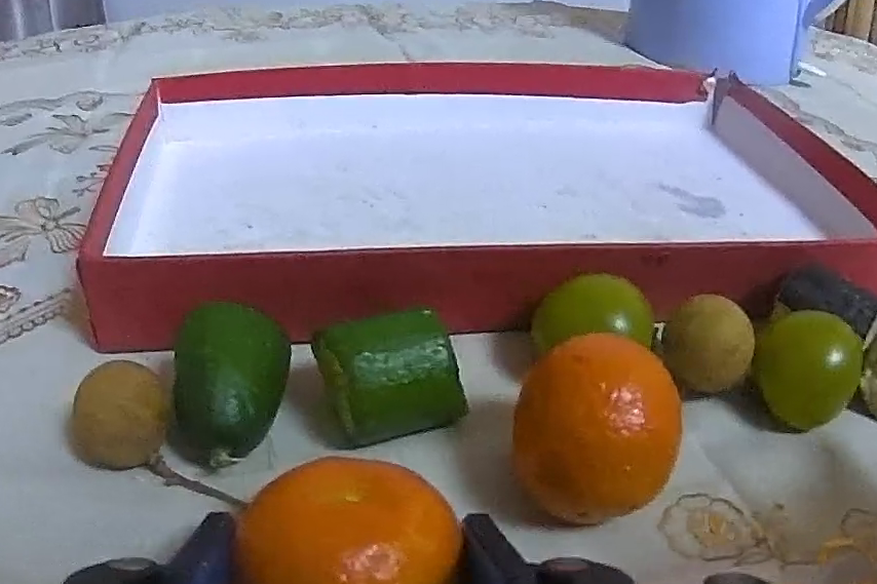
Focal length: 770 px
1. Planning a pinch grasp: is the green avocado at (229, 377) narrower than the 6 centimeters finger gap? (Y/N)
Y
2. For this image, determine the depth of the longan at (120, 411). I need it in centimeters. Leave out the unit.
18.5
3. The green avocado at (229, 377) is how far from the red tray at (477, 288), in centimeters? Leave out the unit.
8.1
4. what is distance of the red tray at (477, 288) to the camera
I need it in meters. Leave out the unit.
0.226
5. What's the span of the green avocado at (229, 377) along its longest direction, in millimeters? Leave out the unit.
42
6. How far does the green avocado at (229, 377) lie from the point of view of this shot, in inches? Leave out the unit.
7.4
